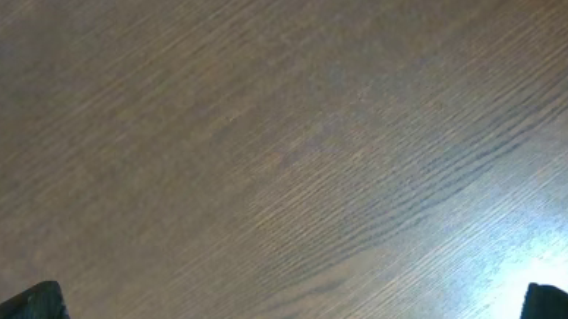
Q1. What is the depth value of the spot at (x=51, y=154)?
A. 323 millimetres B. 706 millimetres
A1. A.

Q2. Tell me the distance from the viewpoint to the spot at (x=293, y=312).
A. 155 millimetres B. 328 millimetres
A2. B.

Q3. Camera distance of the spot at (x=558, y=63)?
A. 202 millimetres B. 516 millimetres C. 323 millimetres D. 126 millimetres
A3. C.

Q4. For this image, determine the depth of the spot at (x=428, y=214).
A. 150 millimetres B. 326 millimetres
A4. B.

